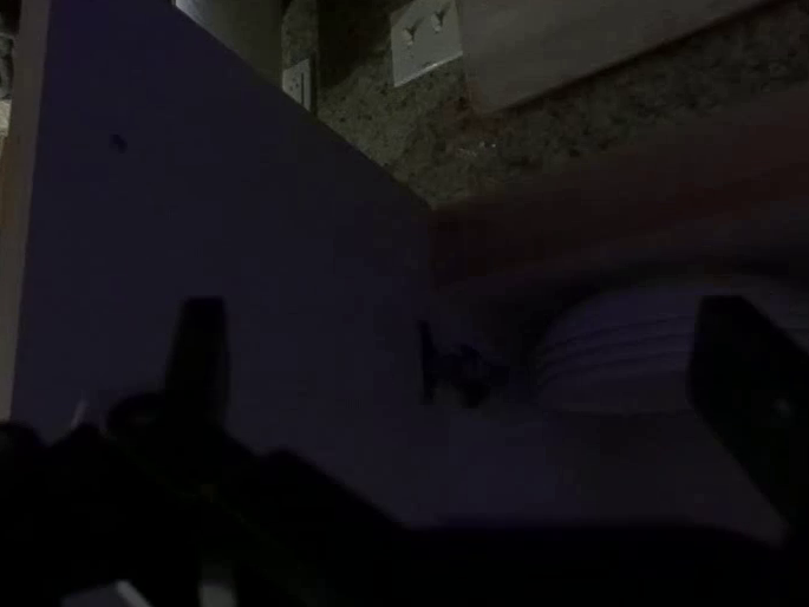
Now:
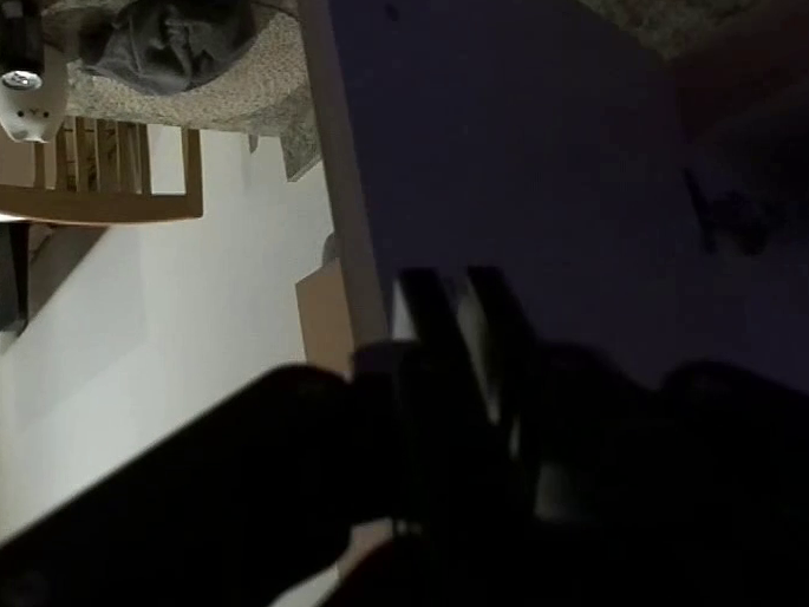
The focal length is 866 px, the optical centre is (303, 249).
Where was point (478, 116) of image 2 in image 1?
[195, 257]
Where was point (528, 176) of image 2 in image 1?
[238, 322]
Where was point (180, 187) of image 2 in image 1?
out of view
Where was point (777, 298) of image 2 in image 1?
[486, 452]
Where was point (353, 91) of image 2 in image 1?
[41, 224]
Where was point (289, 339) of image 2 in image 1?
hidden
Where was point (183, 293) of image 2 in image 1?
out of view
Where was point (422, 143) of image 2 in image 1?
[114, 284]
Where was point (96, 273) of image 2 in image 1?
out of view
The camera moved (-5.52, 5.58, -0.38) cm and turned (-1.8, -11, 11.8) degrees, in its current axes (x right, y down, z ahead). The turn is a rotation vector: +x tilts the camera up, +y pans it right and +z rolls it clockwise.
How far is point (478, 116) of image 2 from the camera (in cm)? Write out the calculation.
In image 1: (195, 257)
Lens distortion: small
Corrected for the turn = (195, 257) rotated by (1.8, 11, -11.8) degrees = (362, 235)
Parallax in y = 235 − 116 = 119 px
Pixels from centre = 235 − 249 = -14 px
Depth = (focal length × move down − pixels from centre × move ahead) ÷ parallax = (866 × 5.58 − (-14) × (-0.38)) ÷ 119 = (4832.28 − 5.32) ÷ 119 = 4826.96 ÷ 119 = 40.6 cm
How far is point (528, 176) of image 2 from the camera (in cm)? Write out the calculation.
In image 1: (238, 322)
Lens distortion: small
Corrected for the turn = (238, 322) rotated by (1.8, 11, -11.8) degrees = (417, 290)
Parallax in y = 290 − 176 = 114 px
Pixels from centre = 290 − 249 = 41 px
Depth = (focal length × move down − pixels from centre × move ahead) ÷ parallax = (866 × 5.58 − 41 × (-0.38)) ÷ 114 = (4832.28 − (-15.58)) ÷ 114 = 4847.86 ÷ 114 = 42.5 cm
